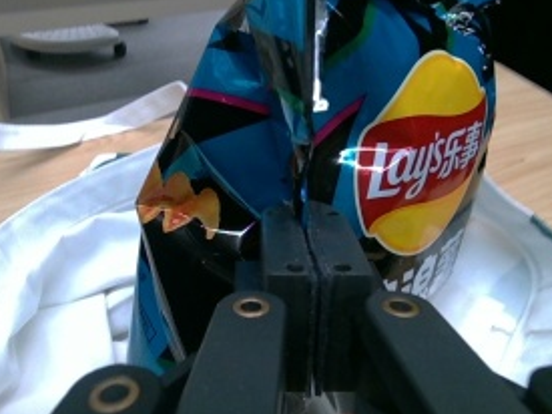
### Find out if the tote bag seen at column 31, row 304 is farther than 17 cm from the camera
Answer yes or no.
Yes

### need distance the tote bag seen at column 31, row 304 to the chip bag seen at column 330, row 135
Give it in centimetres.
19.0 cm

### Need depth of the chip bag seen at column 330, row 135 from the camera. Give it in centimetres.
11.1 cm

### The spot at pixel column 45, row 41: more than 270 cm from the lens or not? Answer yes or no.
No

